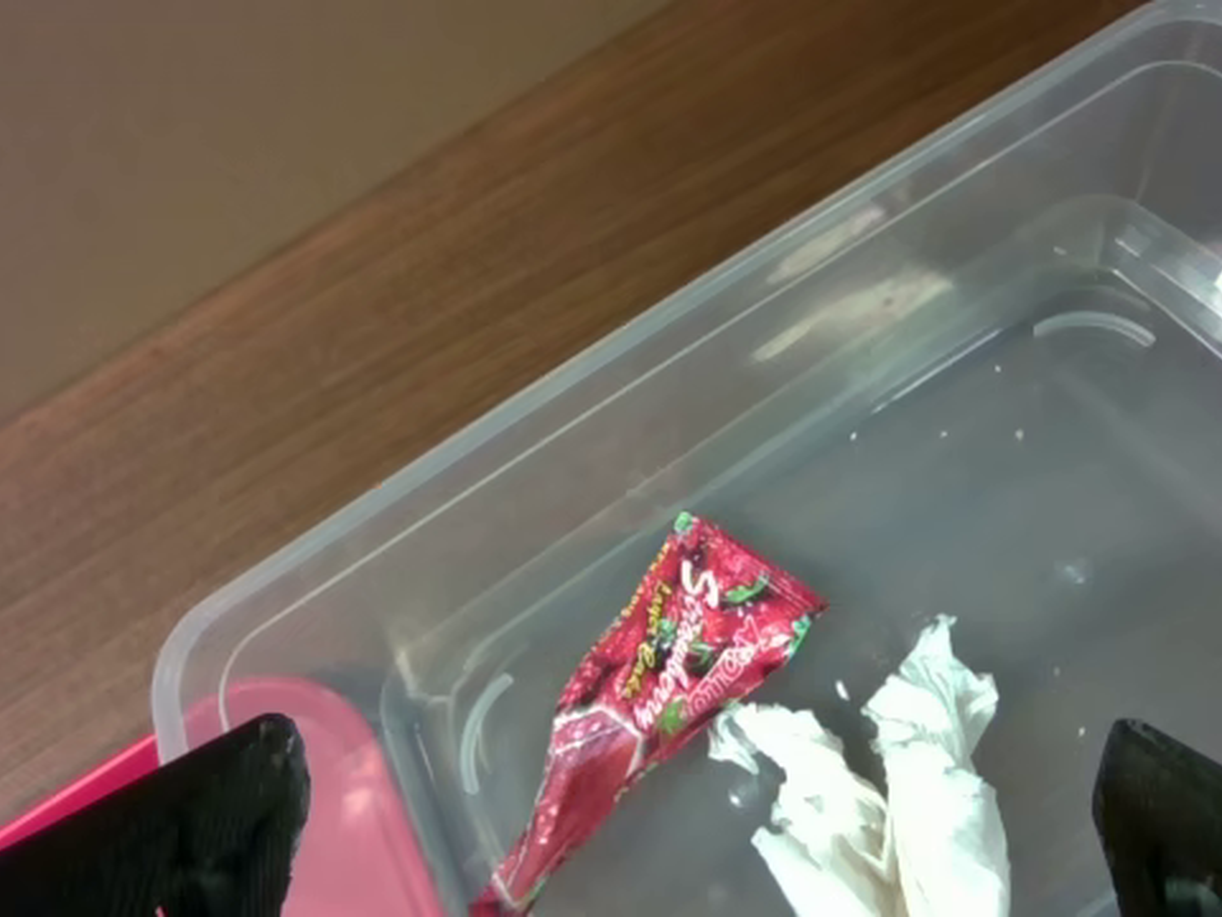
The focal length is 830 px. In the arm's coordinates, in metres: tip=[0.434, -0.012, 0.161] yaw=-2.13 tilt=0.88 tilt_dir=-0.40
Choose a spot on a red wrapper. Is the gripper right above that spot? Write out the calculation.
Red wrapper: pixel (711, 625)
Where the gripper would land: (799, 809)
Offset right in the picture ≈ -0.024 m
Offset up in the picture ≈ 0.052 m
Picture right, in the arm's axes = (cos(yaw), sin(yaw)) = (cos(-2.13), sin(-2.13)) = (-0.531, -0.848)
Picture up, in the arm's axes = (-sin(yaw), cos(yaw)) = (0.848, -0.531)
Move = offset right × picture right + offset up × picture up = -0.024 × (-0.531, -0.848) + 0.052 × (0.848, -0.531) = (0.057, -0.007) m
New position = tip + move = (0.434, -0.012) + (0.057, -0.007) = (0.491, -0.019) m
Distance to move = √(0.057² + (-0.007)²) = 0.057 m
Lined up (within 0.02 m)? 0.057 ≥ 0.02, so no
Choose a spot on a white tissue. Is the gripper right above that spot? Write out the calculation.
White tissue: pixel (823, 844)
Where the gripper would land: (799, 809)
Offset right in the picture ≈ 0.007 m
Offset up in the picture ≈ -0.009 m
Picture right, in the arm's axes = (cos(yaw), sin(yaw)) = (cos(-2.13), sin(-2.13)) = (-0.531, -0.848)
Picture up, in the arm's axes = (-sin(yaw), cos(yaw)) = (0.848, -0.531)
Move = offset right × picture right + offset up × picture up = 0.007 × (-0.531, -0.848) + (-0.009) × (0.848, -0.531) = (-0.011, -0.001) m
New position = tip + move = (0.434, -0.012) + (-0.011, -0.001) = (0.423, -0.013) m
Distance to move = √((-0.011)² + (-0.001)²) = 0.011 m
Lined up (within 0.02 m)? 0.011 < 0.02, so yes
